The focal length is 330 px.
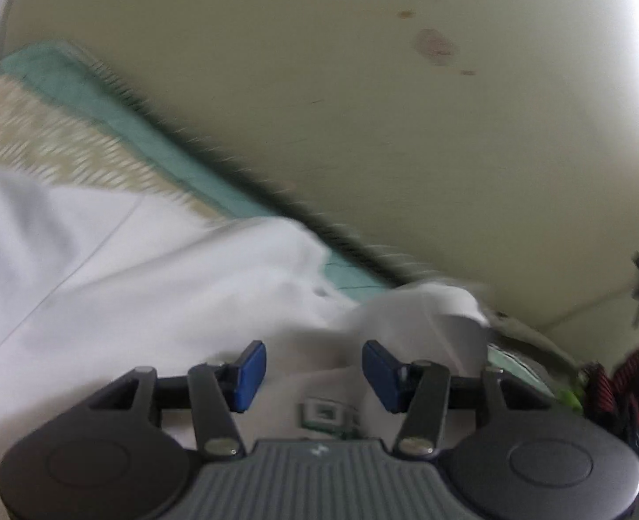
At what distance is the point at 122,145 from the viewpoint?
0.231 meters

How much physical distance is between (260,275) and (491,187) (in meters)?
0.270

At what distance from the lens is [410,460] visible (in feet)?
0.183

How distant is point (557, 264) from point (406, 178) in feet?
0.857

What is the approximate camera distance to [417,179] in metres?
0.331

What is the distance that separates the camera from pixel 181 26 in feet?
0.853

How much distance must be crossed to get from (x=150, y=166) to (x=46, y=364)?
7.22 inches

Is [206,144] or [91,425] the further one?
[206,144]

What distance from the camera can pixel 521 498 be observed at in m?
0.038

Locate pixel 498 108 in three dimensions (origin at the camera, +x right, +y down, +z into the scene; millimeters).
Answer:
(183, -157, 278)

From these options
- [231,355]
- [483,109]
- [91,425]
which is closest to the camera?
[91,425]

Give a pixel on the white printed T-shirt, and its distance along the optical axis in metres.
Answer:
[103, 286], 0.144 metres

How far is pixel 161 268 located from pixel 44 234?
2.91 inches

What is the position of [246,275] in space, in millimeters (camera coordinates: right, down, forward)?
(-48, 10, 213)

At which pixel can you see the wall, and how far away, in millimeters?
(399,123), 301 millimeters

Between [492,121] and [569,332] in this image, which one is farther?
[569,332]

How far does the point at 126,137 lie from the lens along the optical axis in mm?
242

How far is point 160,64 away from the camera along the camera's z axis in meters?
0.283

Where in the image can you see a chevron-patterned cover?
(24, 145)

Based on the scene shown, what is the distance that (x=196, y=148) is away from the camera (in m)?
0.298
